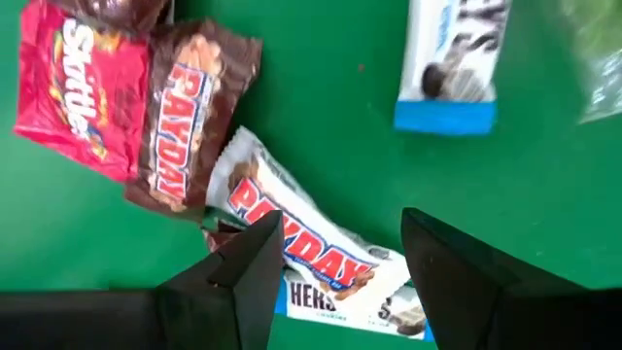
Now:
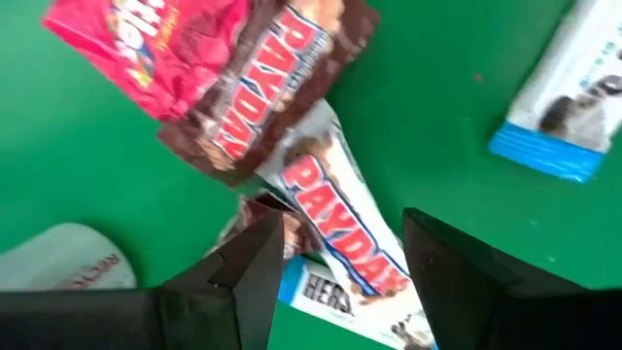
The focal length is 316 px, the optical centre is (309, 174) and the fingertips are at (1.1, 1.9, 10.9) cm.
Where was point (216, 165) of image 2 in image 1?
[172, 209]
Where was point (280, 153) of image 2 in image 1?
[223, 182]
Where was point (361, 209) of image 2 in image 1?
[299, 214]
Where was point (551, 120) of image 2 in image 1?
[431, 86]
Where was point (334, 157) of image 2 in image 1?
[263, 175]
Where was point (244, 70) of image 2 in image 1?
[157, 125]
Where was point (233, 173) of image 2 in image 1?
[188, 211]
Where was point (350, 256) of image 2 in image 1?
[307, 257]
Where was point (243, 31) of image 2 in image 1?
[148, 94]
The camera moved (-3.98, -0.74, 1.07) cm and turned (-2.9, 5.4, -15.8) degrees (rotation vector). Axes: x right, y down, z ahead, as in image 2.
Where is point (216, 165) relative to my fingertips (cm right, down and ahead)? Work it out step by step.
Match in image 1: (172, 209)
Lens distortion: small
Without the rotation = (172, 209) rotated by (2.9, -5.4, 15.8) degrees = (133, 150)
Shift in x = 133 − 216 = -83 px
Pixels from centre = 133 − 309 = -176 px
Depth = (focal length × move right − pixels from centre × move ahead) / shift = (316 × (-3.98) − (-176) × 1.07) / (-83) = (-1257.68 − (-188.32)) / (-83) = -1069.36 / (-83) = 12.9 cm
Right of the camera = (x − centre x) × depth / focal length = (216 − 309) × 12.9 / 316 = -3.8 cm
Down from the camera = (y − centre y) × depth / focal length = (165 − 174) × 12.9 / 316 = -0.4 cm
Offset = (right, down, depth) − fingertips = (-3.8, -0.4, 12.9) − (1.1, 1.9, 10.9) = (-4.9, -2.3, 2.0) cm
Would closing now pinch that exact spot? no
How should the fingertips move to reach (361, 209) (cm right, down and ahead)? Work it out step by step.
Match in image 1: (299, 214)
Lens distortion: small
Without the rotation = (299, 214) rotated by (2.9, -5.4, 15.8) degrees = (261, 190)
Shift in x = 261 − 361 = -100 px
Pixels from centre = 261 − 309 = -48 px
Depth = (focal length × move right − pixels from centre × move ahead) / shift = (316 × (-3.98) − (-48) × 1.07) / (-100) = (-1257.68 − (-51.36)) / (-100) = -1206.32 / (-100) = 12.1 cm
Right of the camera = (x − centre x) × depth / focal length = (361 − 309) × 12.1 / 316 = 2.0 cm
Down from the camera = (y − centre y) × depth / focal length = (209 − 174) × 12.1 / 316 = 1.3 cm
Offset = (right, down, depth) − fingertips = (2.0, 1.3, 12.1) − (1.1, 1.9, 10.9) = (0.9, -0.6, 1.2) cm
Would closing now pinch that exact spot? maybe
